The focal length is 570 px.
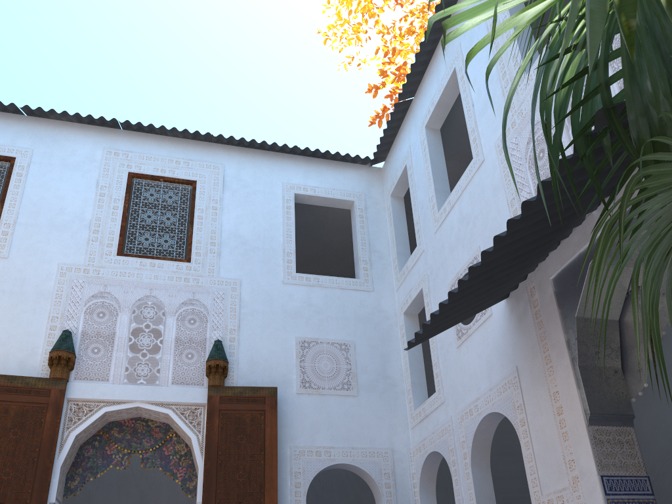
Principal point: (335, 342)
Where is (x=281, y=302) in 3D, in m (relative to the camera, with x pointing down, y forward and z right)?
(-0.38, 5.38, -0.51)

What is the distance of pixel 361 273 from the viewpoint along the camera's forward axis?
18.8 ft

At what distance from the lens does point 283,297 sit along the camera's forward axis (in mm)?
5402

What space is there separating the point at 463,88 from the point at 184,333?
9.98 ft

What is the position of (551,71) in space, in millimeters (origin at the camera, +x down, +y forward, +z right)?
(-831, 1760, 660)

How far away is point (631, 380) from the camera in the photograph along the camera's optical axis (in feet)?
9.74

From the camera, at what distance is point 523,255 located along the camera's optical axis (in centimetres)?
290

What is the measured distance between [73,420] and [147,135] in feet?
9.96

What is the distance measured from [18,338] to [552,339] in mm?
4026

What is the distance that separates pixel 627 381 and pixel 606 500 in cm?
67

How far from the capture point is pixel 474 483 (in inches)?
155

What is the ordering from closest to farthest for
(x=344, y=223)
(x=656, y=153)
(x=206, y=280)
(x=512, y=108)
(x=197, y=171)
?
(x=656, y=153)
(x=512, y=108)
(x=206, y=280)
(x=197, y=171)
(x=344, y=223)

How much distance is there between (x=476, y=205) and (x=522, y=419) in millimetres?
1637

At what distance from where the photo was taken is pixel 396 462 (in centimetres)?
497

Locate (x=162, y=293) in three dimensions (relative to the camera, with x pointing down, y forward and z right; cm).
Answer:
(-44, 511, -154)

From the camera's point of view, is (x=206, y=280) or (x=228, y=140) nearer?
(x=206, y=280)

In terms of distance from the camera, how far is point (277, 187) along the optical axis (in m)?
5.96

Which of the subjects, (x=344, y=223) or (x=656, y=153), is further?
(x=344, y=223)

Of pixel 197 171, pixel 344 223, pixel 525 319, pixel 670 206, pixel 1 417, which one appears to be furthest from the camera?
pixel 344 223

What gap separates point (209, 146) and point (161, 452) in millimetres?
3185

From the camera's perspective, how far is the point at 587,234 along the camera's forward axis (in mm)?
2924

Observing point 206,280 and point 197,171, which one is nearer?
point 206,280

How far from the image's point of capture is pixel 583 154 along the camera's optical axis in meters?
1.83
